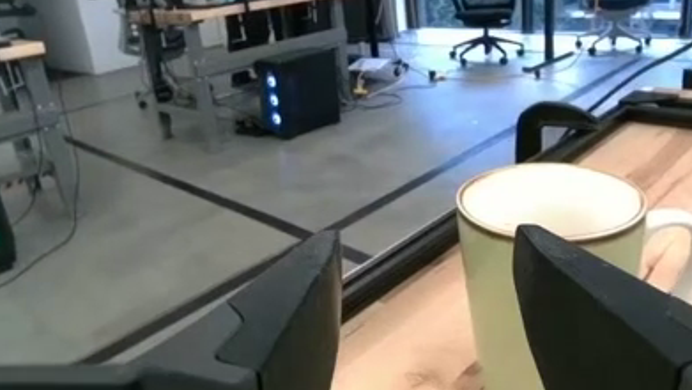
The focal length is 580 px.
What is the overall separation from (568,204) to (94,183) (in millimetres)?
3144

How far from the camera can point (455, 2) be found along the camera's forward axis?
479.2cm

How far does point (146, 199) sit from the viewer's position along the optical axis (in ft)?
9.299

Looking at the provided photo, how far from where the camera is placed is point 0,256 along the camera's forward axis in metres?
2.288

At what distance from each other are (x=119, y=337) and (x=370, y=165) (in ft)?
4.896

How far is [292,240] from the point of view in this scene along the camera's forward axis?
2.282 m

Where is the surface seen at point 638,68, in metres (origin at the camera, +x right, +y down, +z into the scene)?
(2.184, -0.945, 4.115)

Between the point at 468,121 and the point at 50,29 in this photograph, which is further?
the point at 50,29

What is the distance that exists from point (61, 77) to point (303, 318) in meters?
6.032

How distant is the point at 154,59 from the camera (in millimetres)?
3503

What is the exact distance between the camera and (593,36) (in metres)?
4.600

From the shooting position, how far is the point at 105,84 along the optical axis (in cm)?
507.3

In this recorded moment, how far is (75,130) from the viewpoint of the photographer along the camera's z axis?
4.062 m

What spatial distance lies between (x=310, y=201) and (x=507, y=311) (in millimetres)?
2338

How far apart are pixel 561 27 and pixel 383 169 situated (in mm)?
2815

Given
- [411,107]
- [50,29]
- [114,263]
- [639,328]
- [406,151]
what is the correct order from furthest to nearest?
[50,29] → [411,107] → [406,151] → [114,263] → [639,328]

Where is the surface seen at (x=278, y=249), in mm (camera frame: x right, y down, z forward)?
(-256, 203, 2241)

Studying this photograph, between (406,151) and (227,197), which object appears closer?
(227,197)

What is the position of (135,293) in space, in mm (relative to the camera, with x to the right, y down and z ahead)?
(-730, 337, 2054)

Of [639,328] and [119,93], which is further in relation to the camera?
[119,93]

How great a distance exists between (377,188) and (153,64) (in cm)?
176.6

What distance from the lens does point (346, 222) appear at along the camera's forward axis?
238.4cm

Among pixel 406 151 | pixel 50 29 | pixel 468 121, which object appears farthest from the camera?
pixel 50 29
